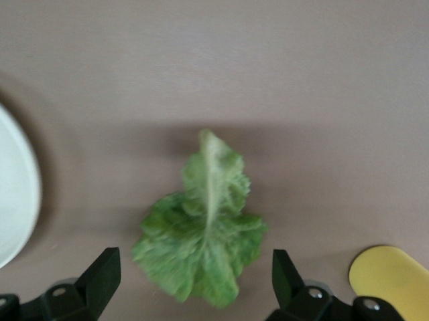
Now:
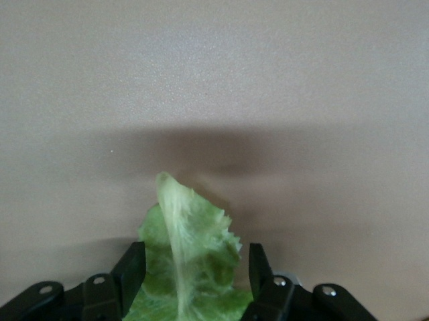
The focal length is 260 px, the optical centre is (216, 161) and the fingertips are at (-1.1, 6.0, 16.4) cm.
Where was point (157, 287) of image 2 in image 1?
[193, 207]
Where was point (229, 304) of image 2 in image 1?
[240, 221]
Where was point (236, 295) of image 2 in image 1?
[244, 217]
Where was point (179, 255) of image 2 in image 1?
[212, 183]
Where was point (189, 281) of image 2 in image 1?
[216, 202]
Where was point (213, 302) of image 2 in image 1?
[230, 219]
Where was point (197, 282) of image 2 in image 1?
[221, 204]
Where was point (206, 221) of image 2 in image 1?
[229, 163]
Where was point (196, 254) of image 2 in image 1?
[222, 184]
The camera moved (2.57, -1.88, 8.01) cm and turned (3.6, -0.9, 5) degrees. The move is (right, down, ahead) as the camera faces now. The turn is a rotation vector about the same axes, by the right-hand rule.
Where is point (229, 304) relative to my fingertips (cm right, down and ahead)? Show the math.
In image 1: (240, 221)
Lens distortion: small
Without the rotation = (240, 221) rotated by (-3.6, 0.9, -5) degrees = (251, 236)
Parallax in y = 236 - 304 = -68 px
Pixels from centre = 236 - 161 = 75 px
Depth = (focal length · move down - pixels from centre · move ahead) / parallax = (260 · (-1.88) - 75 · 8.01) / (-68) = (-488.8 - 600.75) / (-68) = -1089.55 / (-68) = 16.0 cm
Right of the camera = (x - centre x) · depth / focal length = (229 - 216) · 16.0 / 260 = 0.8 cm
Down from the camera = (y - centre y) · depth / focal length = (304 - 161) · 16.0 / 260 = 8.8 cm
From the fingertips = (right, down, depth) - fingertips = (0.8, 8.8, 16.0) - (-1.1, 6.0, 16.4) = (1.9, 2.8, -0.4) cm
Between the fingers? no
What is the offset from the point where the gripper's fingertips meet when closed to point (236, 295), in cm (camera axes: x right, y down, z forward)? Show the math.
In image 1: (244, 217)
Lens distortion: small
Without the rotation = (244, 217) rotated by (-3.6, 0.9, -5) degrees = (254, 232)
Parallax in y = 232 - 295 = -63 px
Pixels from centre = 232 - 161 = 71 px
Depth = (focal length · move down - pixels from centre · move ahead) / parallax = (260 · (-1.88) - 71 · 8.01) / (-63) = (-488.8 - 568.71) / (-63) = -1057.51 / (-63) = 16.8 cm
Right of the camera = (x - centre x) · depth / focal length = (236 - 216) · 16.8 / 260 = 1.3 cm
Down from the camera = (y - centre y) · depth / focal length = (295 - 161) · 16.8 / 260 = 8.7 cm
From the fingertips = (right, down, depth) - fingertips = (1.3, 8.7, 16.8) - (-1.1, 6.0, 16.4) = (2.4, 2.7, 0.4) cm
Between the fingers? no
